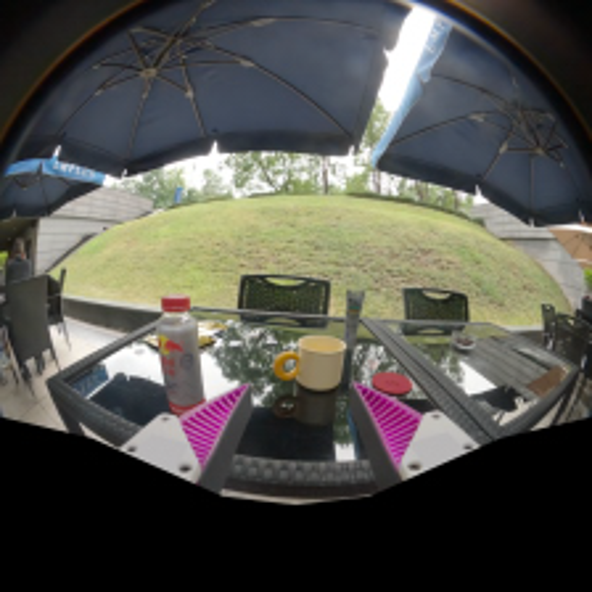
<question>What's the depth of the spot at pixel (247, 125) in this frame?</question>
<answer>1.55m</answer>
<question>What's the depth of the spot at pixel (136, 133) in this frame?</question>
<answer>1.36m</answer>
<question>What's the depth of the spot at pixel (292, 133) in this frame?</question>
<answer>1.64m</answer>
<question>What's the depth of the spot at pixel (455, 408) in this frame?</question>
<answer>0.30m</answer>
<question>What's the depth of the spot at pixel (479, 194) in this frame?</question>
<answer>1.65m</answer>
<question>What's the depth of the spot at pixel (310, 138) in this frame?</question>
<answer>1.64m</answer>
